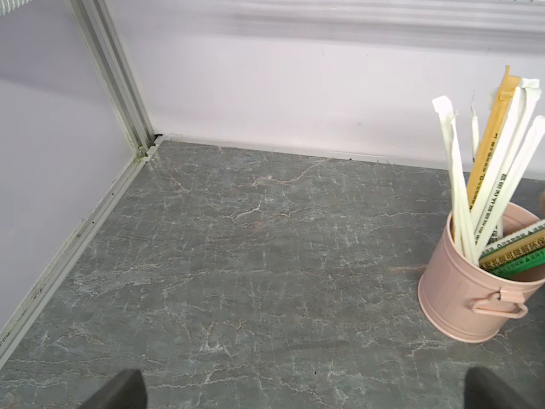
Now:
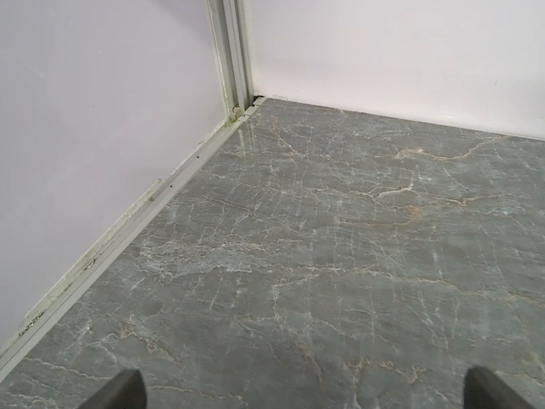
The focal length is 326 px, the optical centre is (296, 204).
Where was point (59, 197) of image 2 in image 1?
[7, 253]
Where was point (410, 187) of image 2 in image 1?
[258, 208]
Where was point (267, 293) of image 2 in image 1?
[160, 294]
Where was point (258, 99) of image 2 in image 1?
[158, 138]
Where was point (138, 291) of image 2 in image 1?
[76, 308]
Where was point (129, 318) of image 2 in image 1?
[73, 325]
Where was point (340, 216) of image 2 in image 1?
[210, 236]
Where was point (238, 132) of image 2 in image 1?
[141, 174]
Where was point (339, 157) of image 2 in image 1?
[214, 189]
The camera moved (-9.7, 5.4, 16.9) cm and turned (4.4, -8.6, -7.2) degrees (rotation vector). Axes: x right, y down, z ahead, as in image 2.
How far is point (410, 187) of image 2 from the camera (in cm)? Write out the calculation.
Match in image 1: (258, 208)
Lens distortion: small
With the camera's turn undone = (258, 208) rotated by (-4.4, 8.6, 7.2) degrees = (305, 231)
Parallax in x = 305 - 410 = -105 px
Pixels from centre = 305 - 296 = 9 px
Depth = (focal length * move right - pixels from centre * move ahead) / parallax = (326 * (-9.7) - 9 * 16.9) / (-105) = (-3162.2 - 152.1) / (-105) = -3314.3 / (-105) = 31.6 cm
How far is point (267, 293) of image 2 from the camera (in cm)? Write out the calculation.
Match in image 1: (160, 294)
Lens distortion: small, but non-square pixels can throw off triangulation
Depth ~ 23.8 cm
